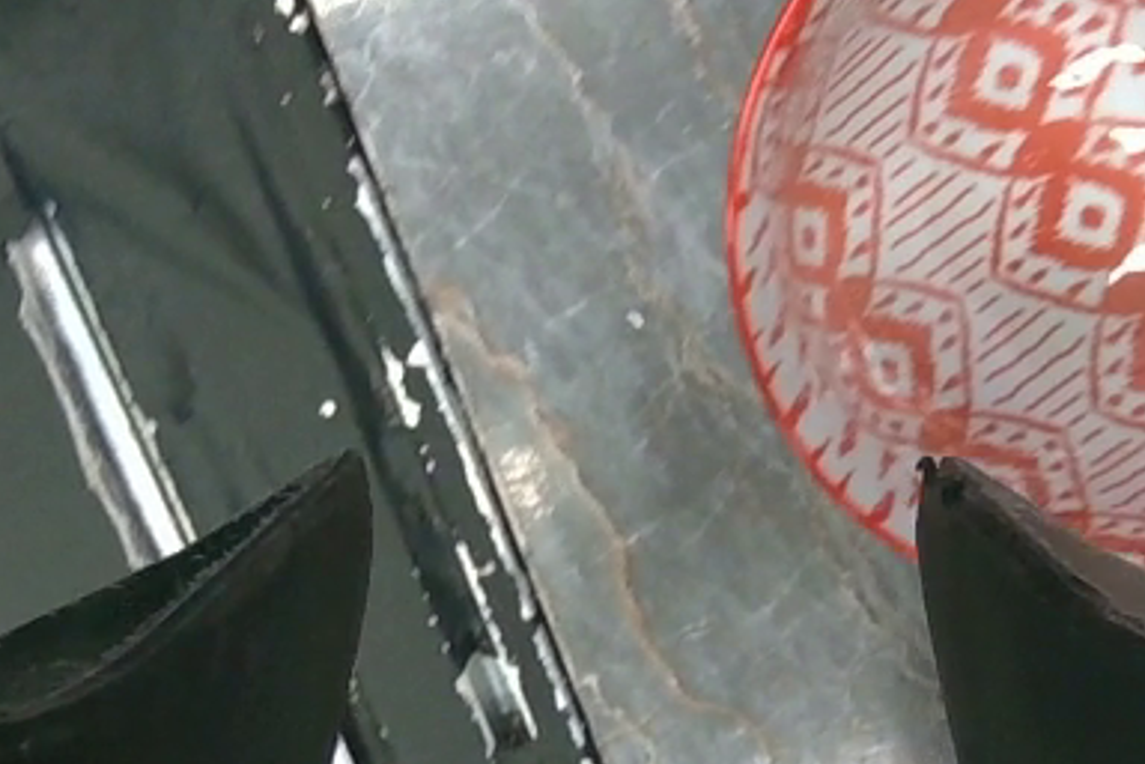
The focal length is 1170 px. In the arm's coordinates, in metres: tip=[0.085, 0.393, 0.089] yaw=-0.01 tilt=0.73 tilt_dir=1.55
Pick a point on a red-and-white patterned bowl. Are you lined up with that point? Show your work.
Red-and-white patterned bowl: at (1143, 168)
Where the gripper would land if lowered vertically: (638, 389)
Offset right in the image ≈ 0.091 m
Offset up in the image ≈ 0.042 m
Image right, in the arm's axes = (cos(yaw), sin(yaw)) = (cos(-0.01), sin(-0.01)) = (1.000, -0.010)
Image up, in the arm's axes = (-sin(yaw), cos(yaw)) = (0.010, 1.000)
Move = offset right * image right + offset up * image up = 0.091 * (1.000, -0.010) + 0.042 * (0.010, 1.000) = (0.091, 0.041) m
New position = tip + move = (0.085, 0.393) + (0.091, 0.041) = (0.176, 0.434) m
Length of the move = sqrt(0.091^2 + 0.041^2) = 0.100 m
Lined up (within 0.02 m)? 0.100 >= 0.02, so no
